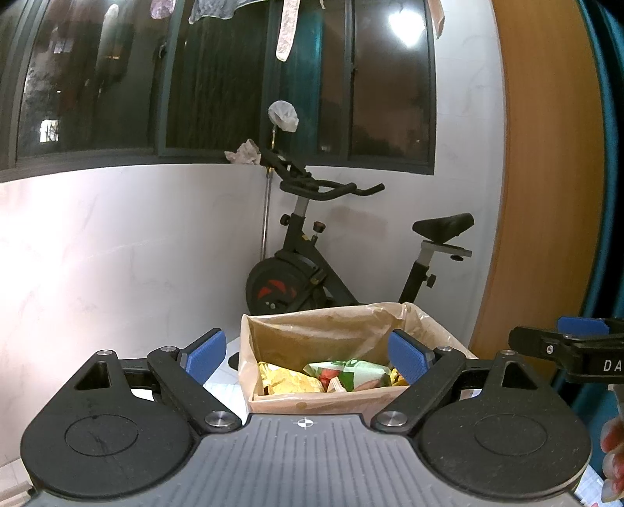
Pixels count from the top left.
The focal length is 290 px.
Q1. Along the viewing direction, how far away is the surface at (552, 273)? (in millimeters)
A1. 564 mm.

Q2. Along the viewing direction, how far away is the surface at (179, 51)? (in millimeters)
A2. 1122 mm.

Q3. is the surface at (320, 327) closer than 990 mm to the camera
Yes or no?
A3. Yes.

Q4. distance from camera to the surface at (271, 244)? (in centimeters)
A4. 174.8 cm.

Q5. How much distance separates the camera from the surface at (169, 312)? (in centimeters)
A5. 124.5 cm.

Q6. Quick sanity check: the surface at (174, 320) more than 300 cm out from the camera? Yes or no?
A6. No.

